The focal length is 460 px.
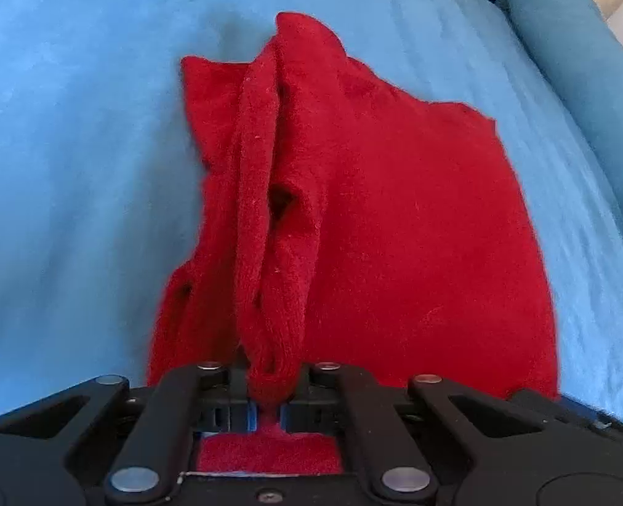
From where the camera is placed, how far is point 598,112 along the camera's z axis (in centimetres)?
68.2

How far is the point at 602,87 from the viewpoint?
0.68 metres

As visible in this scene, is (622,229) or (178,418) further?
(622,229)

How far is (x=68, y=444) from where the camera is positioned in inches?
2.51

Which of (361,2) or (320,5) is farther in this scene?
(361,2)

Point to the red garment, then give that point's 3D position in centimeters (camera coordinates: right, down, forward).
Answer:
[356,210], at (2.0, -1.9, 20.2)

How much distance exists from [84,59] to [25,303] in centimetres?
13.2

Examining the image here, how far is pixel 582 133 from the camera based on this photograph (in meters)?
0.71

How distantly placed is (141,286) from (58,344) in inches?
1.55

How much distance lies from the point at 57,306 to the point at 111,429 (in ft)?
0.25

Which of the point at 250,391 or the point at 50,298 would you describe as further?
the point at 50,298

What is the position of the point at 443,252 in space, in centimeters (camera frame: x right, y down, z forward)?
(6.6, 0.0, 22.2)

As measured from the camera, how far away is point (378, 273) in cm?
19.7

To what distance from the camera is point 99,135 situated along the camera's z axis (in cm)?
17.9

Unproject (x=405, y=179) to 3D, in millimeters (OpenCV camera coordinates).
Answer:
(50, -38, 235)

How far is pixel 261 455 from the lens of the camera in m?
0.14

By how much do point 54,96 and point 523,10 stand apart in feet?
3.63

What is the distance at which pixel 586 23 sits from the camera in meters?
0.77
